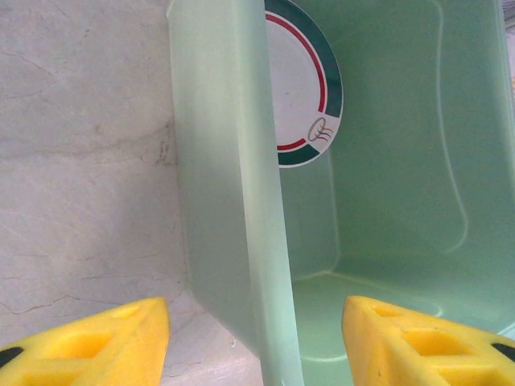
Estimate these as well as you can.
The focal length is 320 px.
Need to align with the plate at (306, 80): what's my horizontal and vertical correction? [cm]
6 right, then 3 up
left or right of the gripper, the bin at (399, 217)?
right
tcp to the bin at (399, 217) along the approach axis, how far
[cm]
22
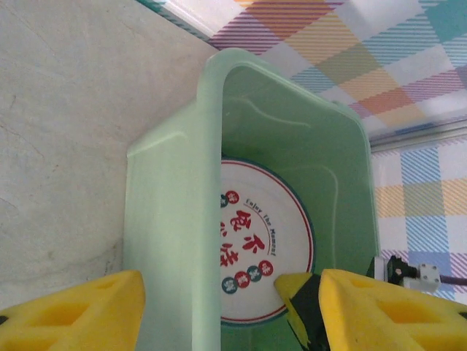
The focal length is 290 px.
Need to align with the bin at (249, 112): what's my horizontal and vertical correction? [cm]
2 right, then 0 up
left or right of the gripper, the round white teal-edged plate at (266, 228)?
right
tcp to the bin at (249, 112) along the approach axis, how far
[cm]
23
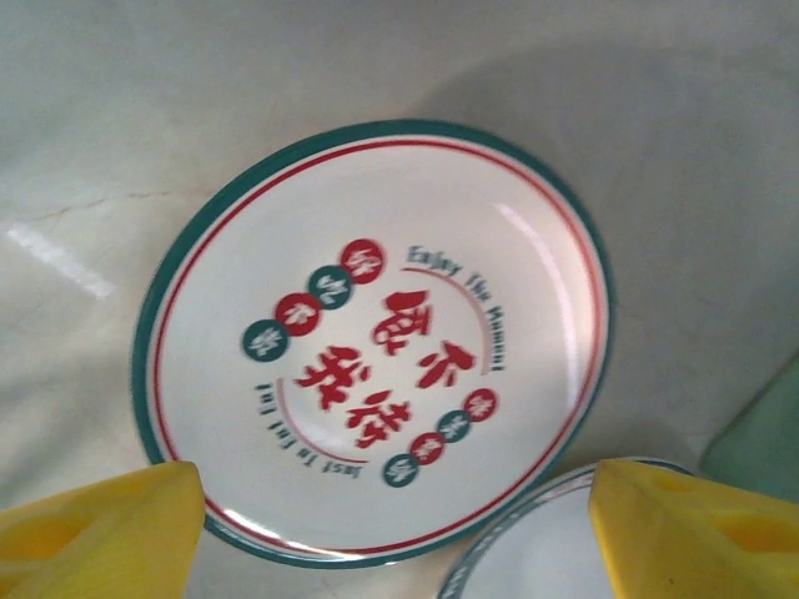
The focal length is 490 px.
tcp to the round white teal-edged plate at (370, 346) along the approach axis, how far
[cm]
9
